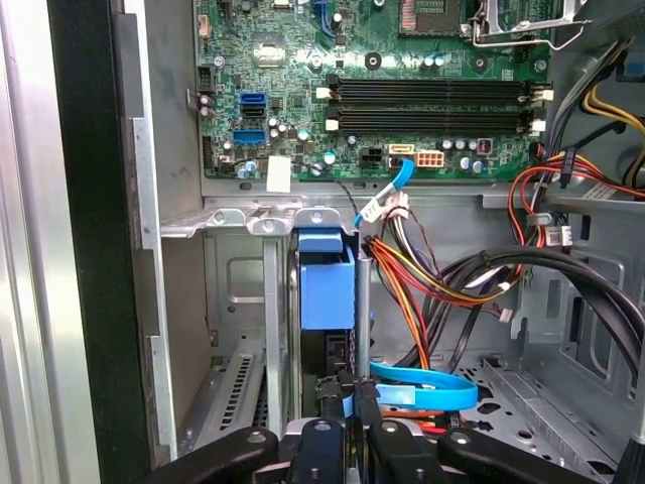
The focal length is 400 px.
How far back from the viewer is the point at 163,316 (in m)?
0.148

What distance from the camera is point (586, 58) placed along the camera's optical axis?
0.295m

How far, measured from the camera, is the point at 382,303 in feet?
1.060

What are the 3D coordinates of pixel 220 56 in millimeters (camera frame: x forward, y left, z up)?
(275, 71, 132)

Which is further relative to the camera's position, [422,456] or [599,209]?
[599,209]

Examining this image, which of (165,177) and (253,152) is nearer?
(165,177)

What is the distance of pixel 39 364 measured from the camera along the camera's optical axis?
0.325 metres

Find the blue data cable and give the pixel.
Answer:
(423, 387)

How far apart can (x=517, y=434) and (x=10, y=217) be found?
0.391m

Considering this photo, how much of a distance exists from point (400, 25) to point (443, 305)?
0.195 meters

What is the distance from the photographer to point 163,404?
5.99 inches

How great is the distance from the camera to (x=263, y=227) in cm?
15.2

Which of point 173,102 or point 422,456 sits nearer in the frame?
point 422,456

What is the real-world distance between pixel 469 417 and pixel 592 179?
176 mm

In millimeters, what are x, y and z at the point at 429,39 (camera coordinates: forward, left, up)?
(279, -76, 146)

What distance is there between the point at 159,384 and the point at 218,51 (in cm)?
22.5

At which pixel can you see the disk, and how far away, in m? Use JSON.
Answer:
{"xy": [328, 283], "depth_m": 0.158}

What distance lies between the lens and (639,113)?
0.992 feet

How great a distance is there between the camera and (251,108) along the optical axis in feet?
0.910
